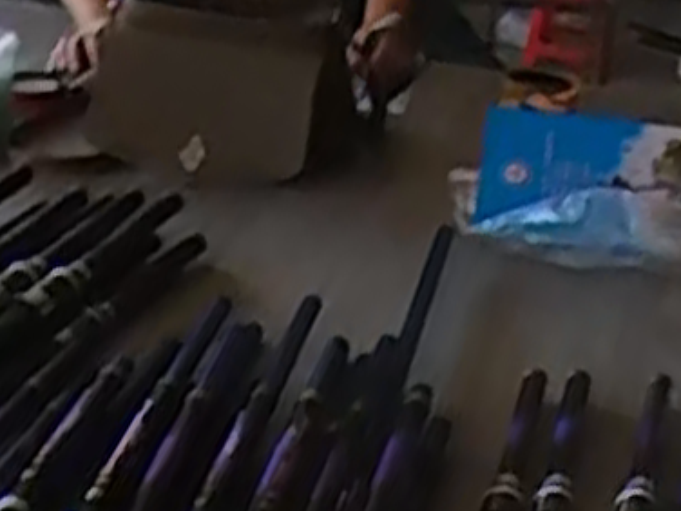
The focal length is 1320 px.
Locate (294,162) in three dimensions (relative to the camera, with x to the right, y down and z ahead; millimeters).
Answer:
(-48, -98, 1416)

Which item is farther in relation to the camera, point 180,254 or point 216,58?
point 216,58

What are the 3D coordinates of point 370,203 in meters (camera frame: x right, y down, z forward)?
(0.030, -0.050, 1.305)

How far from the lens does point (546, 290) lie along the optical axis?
1157 mm

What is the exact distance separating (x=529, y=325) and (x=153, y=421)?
14.90 inches

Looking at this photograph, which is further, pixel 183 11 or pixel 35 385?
pixel 183 11

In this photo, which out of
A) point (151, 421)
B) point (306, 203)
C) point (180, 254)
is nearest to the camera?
point (151, 421)

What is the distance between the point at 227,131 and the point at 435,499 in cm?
66.5

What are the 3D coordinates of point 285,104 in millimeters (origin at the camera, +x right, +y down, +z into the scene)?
(-57, -158, 1411)

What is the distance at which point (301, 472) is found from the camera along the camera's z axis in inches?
33.35

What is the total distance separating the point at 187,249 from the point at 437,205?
0.813 feet

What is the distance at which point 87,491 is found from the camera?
2.670 ft

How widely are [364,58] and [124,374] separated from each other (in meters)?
0.621

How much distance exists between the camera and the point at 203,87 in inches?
55.86

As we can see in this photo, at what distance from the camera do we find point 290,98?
141.2 centimetres

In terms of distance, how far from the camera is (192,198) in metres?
1.384

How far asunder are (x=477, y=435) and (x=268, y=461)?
184mm

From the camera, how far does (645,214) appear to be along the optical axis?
1.274m

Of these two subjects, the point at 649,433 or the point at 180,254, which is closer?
the point at 649,433

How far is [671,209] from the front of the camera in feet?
4.155

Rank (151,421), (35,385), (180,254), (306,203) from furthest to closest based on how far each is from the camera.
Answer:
(306,203), (180,254), (35,385), (151,421)

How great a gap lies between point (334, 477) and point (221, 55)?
2.196 feet

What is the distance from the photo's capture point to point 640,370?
1088 millimetres
